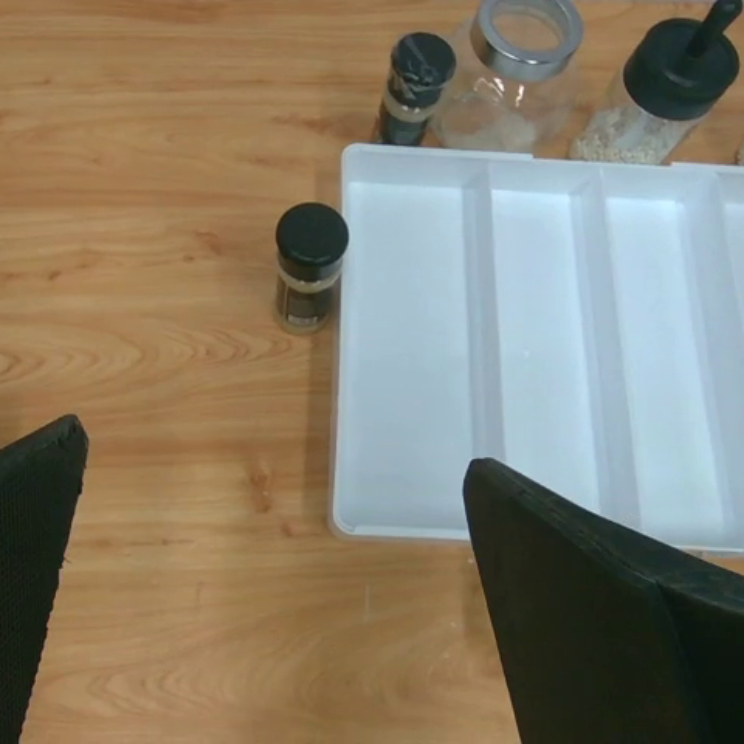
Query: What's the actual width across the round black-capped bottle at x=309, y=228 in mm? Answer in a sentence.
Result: To grasp the round black-capped bottle at x=309, y=228, the gripper must open about 34 mm.
